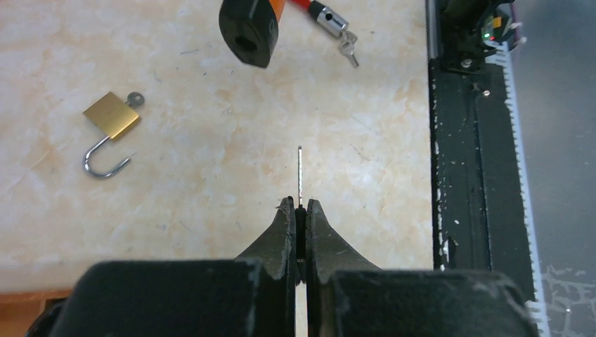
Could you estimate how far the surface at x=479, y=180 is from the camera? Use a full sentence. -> The camera sees the surface at x=479, y=180 at a depth of 39.3 cm.
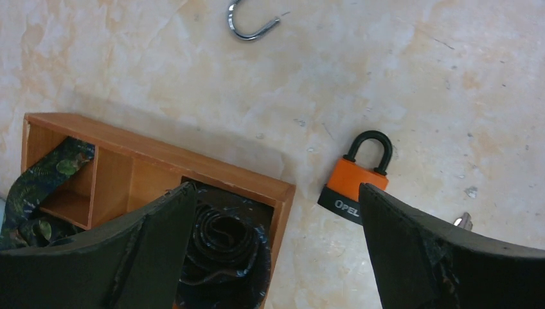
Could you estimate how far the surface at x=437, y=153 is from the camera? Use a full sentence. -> The camera sees the surface at x=437, y=153 at a depth of 21.7 cm.
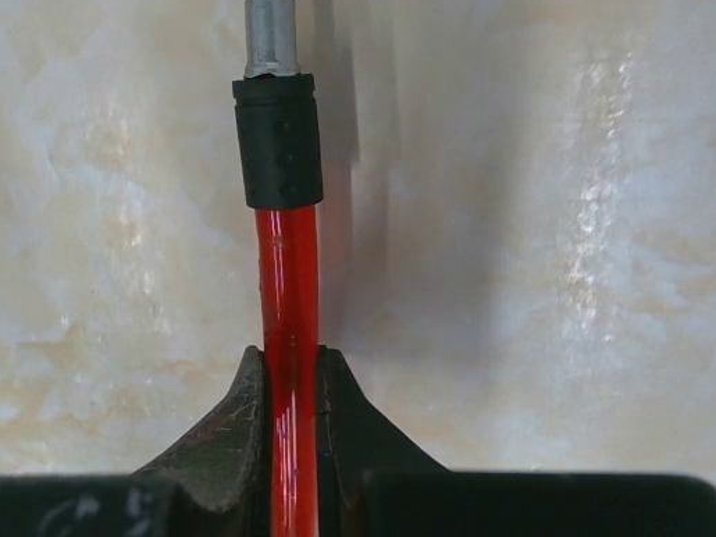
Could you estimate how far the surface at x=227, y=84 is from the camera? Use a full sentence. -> The camera sees the surface at x=227, y=84 at a depth of 13.6 cm.
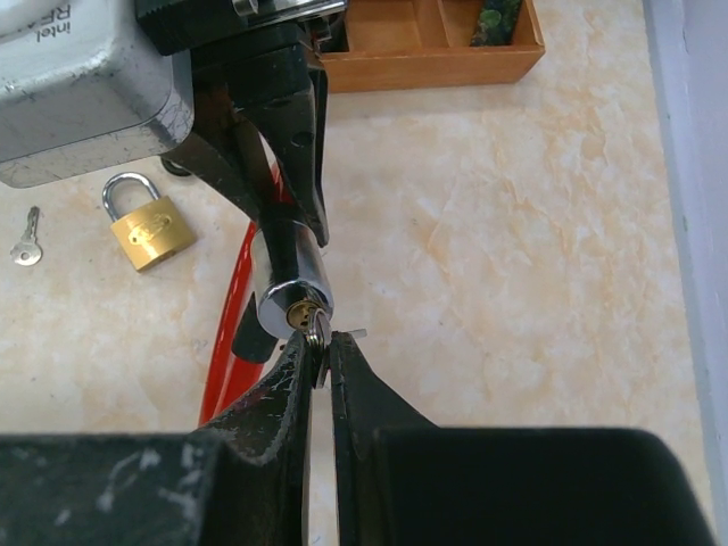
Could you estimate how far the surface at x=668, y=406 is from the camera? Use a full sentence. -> The camera sees the surface at x=668, y=406 at a depth of 44.5 cm.
